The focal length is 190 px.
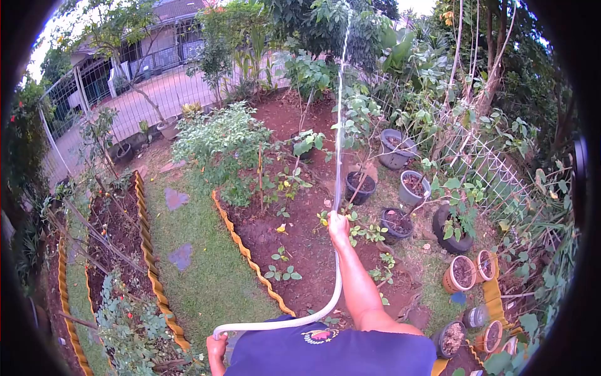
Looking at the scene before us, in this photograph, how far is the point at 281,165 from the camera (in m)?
2.15

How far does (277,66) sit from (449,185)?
201.0cm

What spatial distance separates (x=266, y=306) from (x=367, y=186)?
1.65 m

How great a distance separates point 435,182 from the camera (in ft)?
4.48

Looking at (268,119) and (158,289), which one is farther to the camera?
(268,119)

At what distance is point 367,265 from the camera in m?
1.50

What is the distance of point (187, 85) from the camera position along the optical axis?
8.280ft

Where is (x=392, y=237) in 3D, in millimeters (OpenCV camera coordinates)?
(970, 524, 1666)

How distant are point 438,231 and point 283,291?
6.035ft

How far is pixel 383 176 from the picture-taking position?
102.99 inches

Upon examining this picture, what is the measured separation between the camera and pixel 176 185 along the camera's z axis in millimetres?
2043

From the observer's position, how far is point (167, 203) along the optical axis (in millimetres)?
1844

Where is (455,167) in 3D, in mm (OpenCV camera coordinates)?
(2765, -286, 2402)

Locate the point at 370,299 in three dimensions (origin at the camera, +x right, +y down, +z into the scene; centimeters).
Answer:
(19.5, 29.1, 39.6)

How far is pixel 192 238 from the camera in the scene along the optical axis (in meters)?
1.61

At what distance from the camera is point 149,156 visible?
2.43 meters

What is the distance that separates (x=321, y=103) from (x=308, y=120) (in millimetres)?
511

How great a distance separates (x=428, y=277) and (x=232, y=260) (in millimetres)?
1998

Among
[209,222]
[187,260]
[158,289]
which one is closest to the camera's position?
[158,289]

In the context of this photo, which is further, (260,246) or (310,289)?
(260,246)

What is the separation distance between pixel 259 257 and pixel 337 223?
1.15 meters

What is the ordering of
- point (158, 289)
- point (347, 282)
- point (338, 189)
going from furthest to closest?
point (158, 289)
point (338, 189)
point (347, 282)

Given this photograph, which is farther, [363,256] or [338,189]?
[363,256]
